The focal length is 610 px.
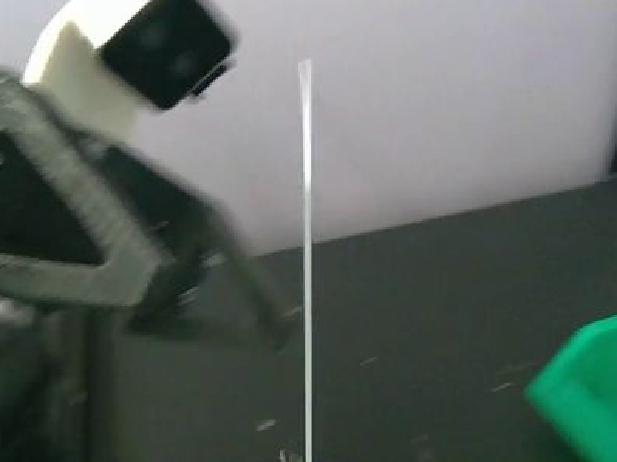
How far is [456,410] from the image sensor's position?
48.4 cm

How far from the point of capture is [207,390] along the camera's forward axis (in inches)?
20.54

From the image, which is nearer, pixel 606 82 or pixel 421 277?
pixel 421 277

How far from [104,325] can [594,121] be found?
2.203ft

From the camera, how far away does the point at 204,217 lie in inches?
9.96

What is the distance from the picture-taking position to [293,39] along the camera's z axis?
659mm

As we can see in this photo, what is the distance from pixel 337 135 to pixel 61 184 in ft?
1.913

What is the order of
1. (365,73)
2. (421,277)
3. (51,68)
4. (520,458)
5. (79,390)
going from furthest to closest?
(365,73), (421,277), (79,390), (520,458), (51,68)

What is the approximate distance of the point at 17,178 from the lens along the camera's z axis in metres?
0.171

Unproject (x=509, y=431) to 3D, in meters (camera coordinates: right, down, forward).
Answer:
(0.157, 0.157, 0.463)

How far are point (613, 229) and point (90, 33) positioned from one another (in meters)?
0.645

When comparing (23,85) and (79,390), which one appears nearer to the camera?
(23,85)

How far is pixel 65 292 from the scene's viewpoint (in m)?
0.156

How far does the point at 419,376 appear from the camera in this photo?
52.0 cm

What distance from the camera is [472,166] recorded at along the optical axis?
80.6cm

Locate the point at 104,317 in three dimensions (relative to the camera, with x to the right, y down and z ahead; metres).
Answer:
(-0.214, 0.091, 0.622)

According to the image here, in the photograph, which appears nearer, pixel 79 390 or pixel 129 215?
pixel 129 215

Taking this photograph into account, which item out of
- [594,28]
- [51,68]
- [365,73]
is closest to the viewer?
[51,68]

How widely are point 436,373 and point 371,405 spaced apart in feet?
0.225

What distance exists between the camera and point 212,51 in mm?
226

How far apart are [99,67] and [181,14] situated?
0.041 metres

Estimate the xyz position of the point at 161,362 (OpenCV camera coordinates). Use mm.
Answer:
(-139, 124, 559)

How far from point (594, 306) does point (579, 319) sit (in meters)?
0.027
